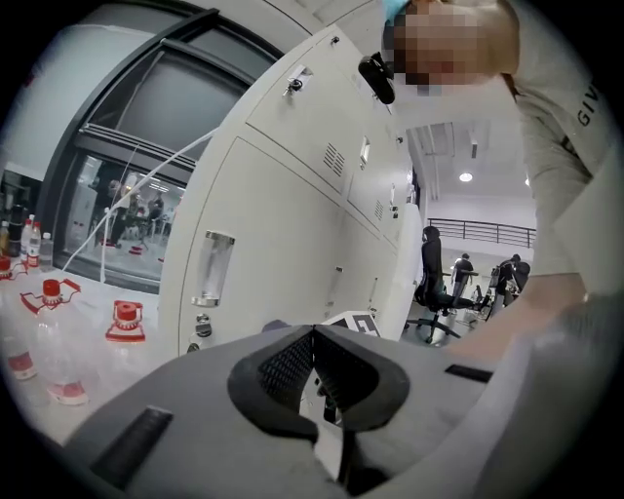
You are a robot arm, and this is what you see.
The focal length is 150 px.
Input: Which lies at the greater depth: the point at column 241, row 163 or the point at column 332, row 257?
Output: point at column 332, row 257
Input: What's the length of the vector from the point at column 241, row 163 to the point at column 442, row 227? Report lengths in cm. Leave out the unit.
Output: 720
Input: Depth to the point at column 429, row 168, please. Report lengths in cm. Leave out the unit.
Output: 398
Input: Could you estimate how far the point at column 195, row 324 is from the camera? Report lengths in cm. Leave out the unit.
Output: 17
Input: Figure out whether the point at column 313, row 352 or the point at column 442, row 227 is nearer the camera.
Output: point at column 313, row 352
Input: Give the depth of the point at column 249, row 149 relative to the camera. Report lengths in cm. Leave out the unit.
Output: 19
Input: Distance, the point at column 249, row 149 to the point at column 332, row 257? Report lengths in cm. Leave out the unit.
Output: 29
